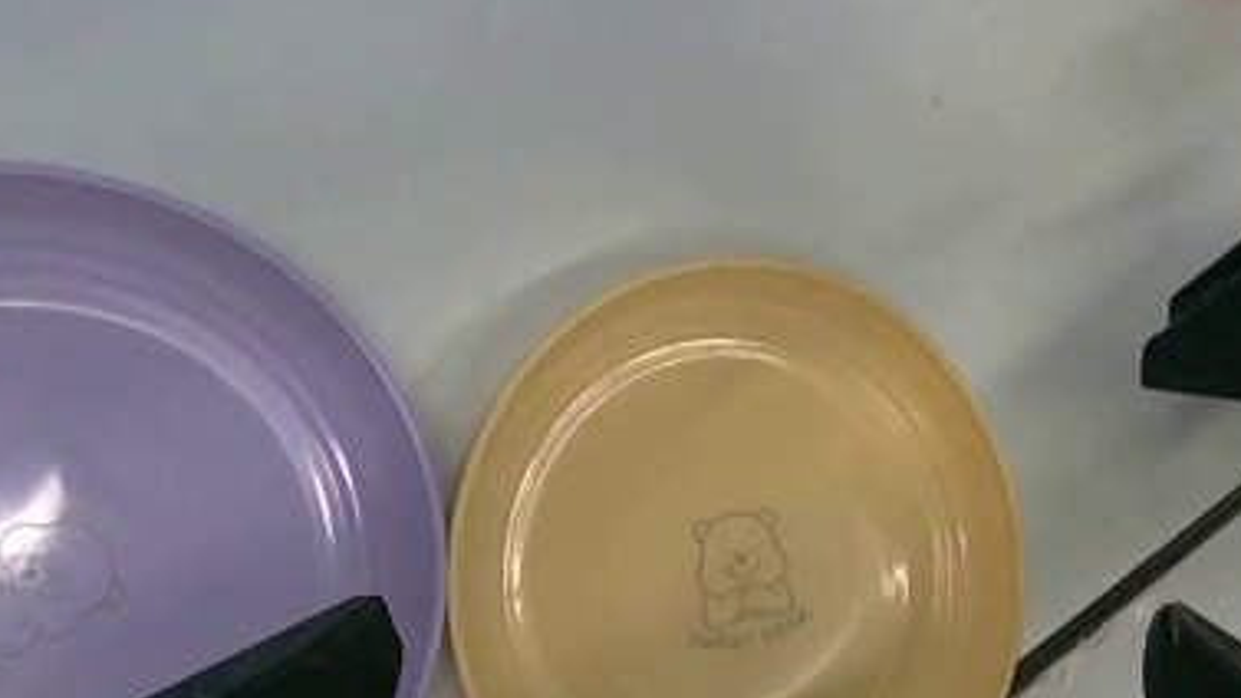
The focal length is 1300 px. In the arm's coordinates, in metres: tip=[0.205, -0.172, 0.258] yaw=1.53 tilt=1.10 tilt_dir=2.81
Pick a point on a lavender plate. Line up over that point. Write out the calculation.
Lavender plate: pixel (83, 449)
Going straight down, the gripper lands at: (355, 641)
Offset right in the image: about -0.071 m
Offset up in the image: about 0.048 m
Image right, in the arm's axes = (cos(yaw), sin(yaw)) = (cos(1.53), sin(1.53)) = (0.041, 0.999)
Image up, in the arm's axes = (-sin(yaw), cos(yaw)) = (-0.999, 0.041)
Move = offset right * image right + offset up * image up = -0.071 * (0.041, 0.999) + 0.048 * (-0.999, 0.041) = (-0.051, -0.069) m
Target = tip + move = (0.205, -0.172) + (-0.051, -0.069) = (0.154, -0.241) m
Distance to move = sqrt((-0.051)^2 + (-0.069)^2) = 0.086 m
Lined up before moving (within 0.02 m)? 0.086 >= 0.02, so no
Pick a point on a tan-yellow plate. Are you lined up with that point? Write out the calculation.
Tan-yellow plate: pixel (735, 581)
Going straight down, the gripper lands at: (355, 641)
Offset right in the image: about 0.116 m
Offset up in the image: about 0.022 m
Image right, in the arm's axes = (cos(yaw), sin(yaw)) = (cos(1.53), sin(1.53)) = (0.041, 0.999)
Image up, in the arm's axes = (-sin(yaw), cos(yaw)) = (-0.999, 0.041)
Move = offset right * image right + offset up * image up = 0.116 * (0.041, 0.999) + 0.022 * (-0.999, 0.041) = (-0.017, 0.117) m
Target = tip + move = (0.205, -0.172) + (-0.017, 0.117) = (0.188, -0.055) m
Distance to move = sqrt((-0.017)^2 + 0.117^2) = 0.118 m
Lined up (within 0.02 m)? 0.118 >= 0.02, so no
